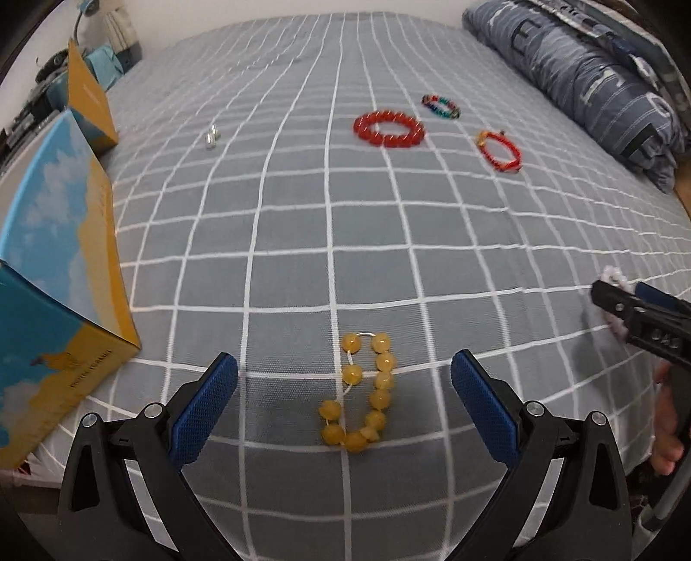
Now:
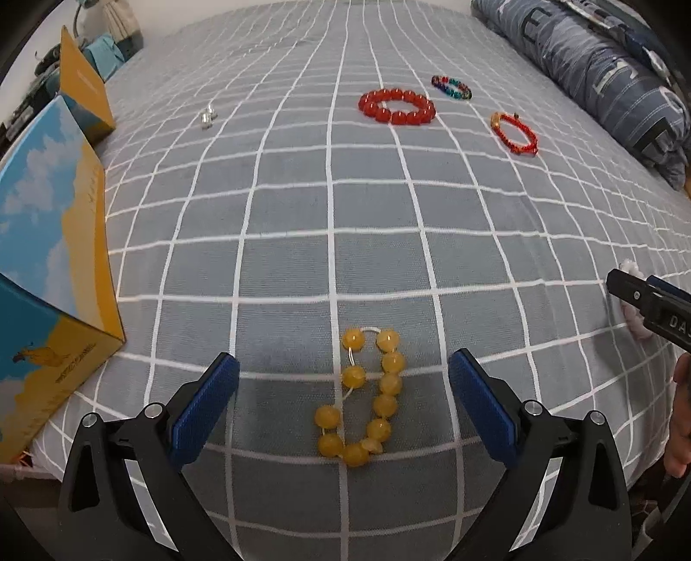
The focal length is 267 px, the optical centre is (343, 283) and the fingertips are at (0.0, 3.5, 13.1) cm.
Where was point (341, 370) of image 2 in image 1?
[341, 370]
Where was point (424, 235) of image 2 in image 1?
[412, 252]
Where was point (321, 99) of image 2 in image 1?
[318, 122]
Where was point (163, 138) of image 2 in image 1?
[168, 156]
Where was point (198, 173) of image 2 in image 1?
[205, 193]
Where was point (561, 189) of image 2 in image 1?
[544, 202]
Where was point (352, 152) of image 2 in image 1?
[347, 176]
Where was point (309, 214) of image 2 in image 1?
[310, 233]
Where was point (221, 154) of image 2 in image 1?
[227, 175]
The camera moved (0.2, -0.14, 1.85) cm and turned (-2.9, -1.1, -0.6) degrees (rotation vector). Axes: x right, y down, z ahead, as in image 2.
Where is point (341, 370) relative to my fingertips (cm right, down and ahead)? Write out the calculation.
Same point in image 1: (341, 370)
Lens distortion: small
With the camera's turn undone = (341, 370) rotated by (2.9, 1.1, 0.6) degrees = (345, 355)
Shift in y = 355 - 370 = -15 px
Pixels from centre = 355 - 283 = 72 px
Depth = (focal length * move down - pixels from centre * move ahead) / shift = (267 * (-0.14) - 72 * 1.85) / (-15) = (-37.38 - 133.2) / (-15) = -170.58 / (-15) = 11.4 cm
Right of the camera = (x - centre x) * depth / focal length = (341 - 343) * 11.4 / 267 = -0.1 cm
Down from the camera = (y - centre y) * depth / focal length = (370 - 283) * 11.4 / 267 = 3.7 cm
From the fingertips = (right, down, depth) - fingertips = (-0.1, 3.7, 11.4) - (0.0, 3.5, 13.1) = (-0.1, 0.2, -1.7) cm
Is that point where the fingertips would close? yes
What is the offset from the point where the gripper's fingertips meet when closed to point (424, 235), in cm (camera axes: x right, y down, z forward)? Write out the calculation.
Same point in image 1: (412, 252)
Lens distortion: small
With the camera's turn undone = (412, 252) rotated by (2.9, 1.1, 0.6) degrees = (418, 239)
Shift in x = 418 - 424 = -6 px, too small to triangulate
Estimated depth ≈ 13.8 cm
Right of the camera ≈ 4.4 cm
Down from the camera ≈ -2.6 cm
From the fingertips = (right, down, depth) - fingertips = (4.4, -2.6, 13.8) - (0.0, 3.5, 13.1) = (4.4, -6.1, 0.7) cm
Is that point where the fingertips would close? no
